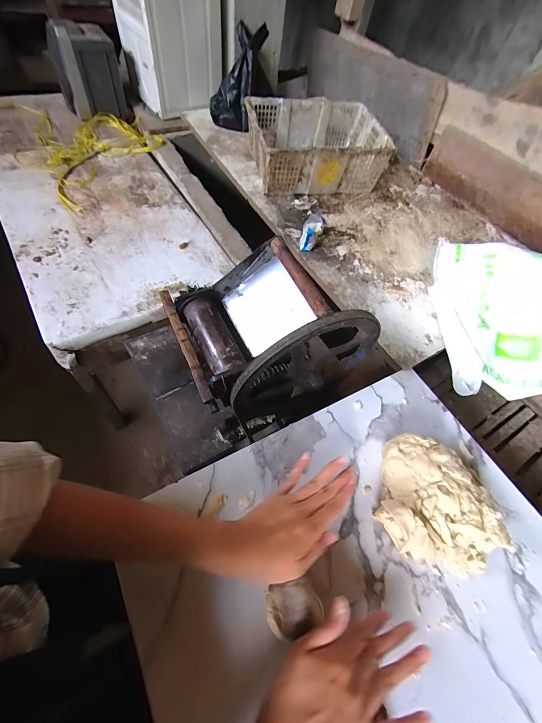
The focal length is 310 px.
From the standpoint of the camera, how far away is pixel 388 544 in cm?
37.3

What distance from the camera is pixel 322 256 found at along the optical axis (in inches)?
38.01

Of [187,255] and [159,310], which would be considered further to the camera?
[187,255]

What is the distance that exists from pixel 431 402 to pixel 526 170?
113.9 cm

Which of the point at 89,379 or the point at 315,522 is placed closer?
the point at 315,522

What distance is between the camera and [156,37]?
1.138 meters

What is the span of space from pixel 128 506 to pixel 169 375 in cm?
44.7

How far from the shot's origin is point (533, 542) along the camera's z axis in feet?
1.289

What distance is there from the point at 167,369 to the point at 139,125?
1.248 m

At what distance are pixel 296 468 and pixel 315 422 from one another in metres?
0.100

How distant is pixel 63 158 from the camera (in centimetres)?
111.2

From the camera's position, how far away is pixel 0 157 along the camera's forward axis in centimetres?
105.4

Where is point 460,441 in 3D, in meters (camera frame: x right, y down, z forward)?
(0.283, 0.120, 0.457)

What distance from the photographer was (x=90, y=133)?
3.907 feet

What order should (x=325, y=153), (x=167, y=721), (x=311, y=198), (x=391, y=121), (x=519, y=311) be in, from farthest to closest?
(x=391, y=121) > (x=311, y=198) > (x=325, y=153) > (x=519, y=311) > (x=167, y=721)

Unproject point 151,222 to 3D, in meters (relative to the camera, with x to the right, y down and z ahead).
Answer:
(-0.401, -0.465, 1.029)

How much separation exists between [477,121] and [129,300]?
136.1 centimetres

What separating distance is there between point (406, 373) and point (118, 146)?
4.522ft

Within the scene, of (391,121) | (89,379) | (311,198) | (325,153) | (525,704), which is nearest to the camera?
(525,704)

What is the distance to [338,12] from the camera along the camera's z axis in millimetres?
1378

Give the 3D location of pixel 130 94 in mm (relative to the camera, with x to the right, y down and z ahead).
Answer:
(-637, -1210, 1391)

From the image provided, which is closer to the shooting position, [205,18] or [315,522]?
[315,522]

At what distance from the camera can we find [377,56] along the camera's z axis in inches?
50.91
